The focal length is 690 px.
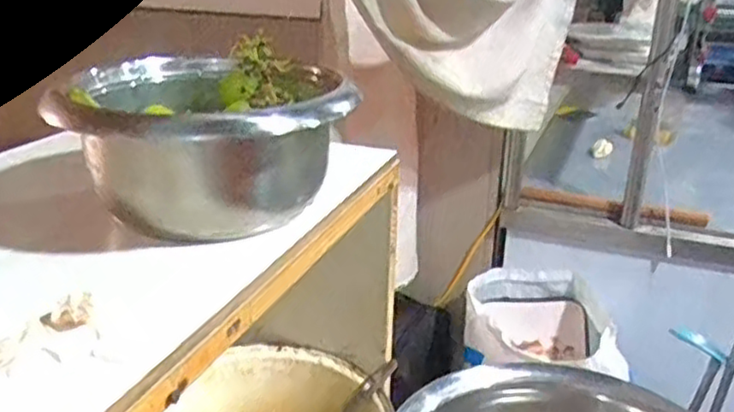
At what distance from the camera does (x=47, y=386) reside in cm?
29.3

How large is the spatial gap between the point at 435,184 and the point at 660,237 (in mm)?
507

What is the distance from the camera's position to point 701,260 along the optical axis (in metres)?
1.461

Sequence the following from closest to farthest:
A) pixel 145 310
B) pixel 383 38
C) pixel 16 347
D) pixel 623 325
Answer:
pixel 16 347, pixel 145 310, pixel 383 38, pixel 623 325

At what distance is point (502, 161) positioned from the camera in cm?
159.9

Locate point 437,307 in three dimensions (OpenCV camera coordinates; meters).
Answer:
(0.175, 0.252, 1.708)

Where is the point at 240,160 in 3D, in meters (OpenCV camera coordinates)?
(-0.078, -0.028, 0.425)

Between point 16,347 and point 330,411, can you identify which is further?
point 330,411

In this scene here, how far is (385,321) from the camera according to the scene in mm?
641

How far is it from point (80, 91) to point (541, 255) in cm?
134.5

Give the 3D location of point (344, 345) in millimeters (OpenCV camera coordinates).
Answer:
(-22, 136, 670)

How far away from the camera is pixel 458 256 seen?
5.536 feet

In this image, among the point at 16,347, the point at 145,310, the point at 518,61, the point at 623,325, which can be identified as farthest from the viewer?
the point at 623,325

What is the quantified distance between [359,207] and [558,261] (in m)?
1.174

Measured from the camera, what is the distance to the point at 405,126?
1.539 meters

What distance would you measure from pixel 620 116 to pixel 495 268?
2.309ft

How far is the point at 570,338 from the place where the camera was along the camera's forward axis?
158.4 cm

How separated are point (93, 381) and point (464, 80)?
1.040m

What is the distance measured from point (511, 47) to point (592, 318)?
65.9cm

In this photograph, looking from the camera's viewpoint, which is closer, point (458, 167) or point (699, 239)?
point (699, 239)

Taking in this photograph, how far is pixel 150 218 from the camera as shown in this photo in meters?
0.410

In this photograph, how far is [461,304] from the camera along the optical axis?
1.689 meters

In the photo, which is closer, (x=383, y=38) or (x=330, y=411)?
(x=330, y=411)
